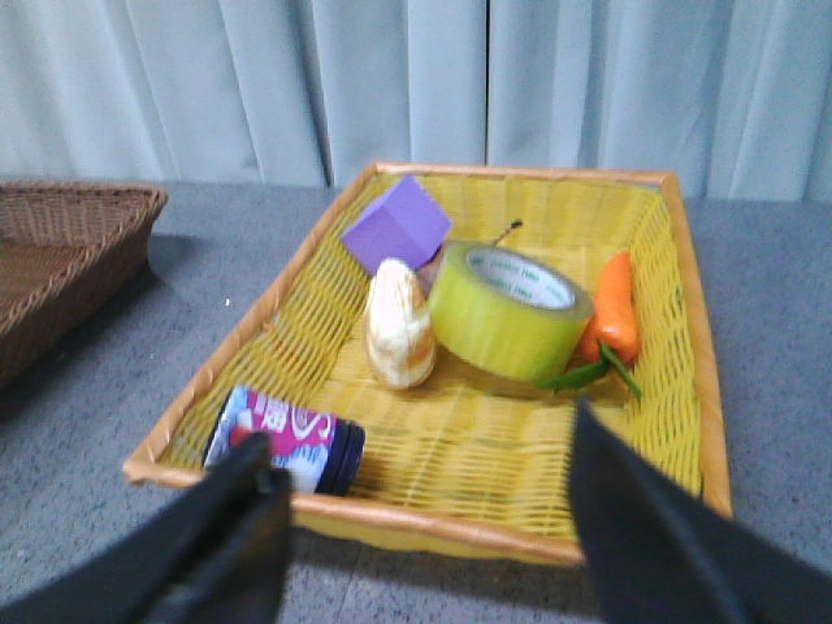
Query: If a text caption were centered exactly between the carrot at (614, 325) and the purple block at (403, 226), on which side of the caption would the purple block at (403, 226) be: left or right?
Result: left
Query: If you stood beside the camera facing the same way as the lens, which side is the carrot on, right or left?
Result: right
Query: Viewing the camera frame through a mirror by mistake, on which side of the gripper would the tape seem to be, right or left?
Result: left
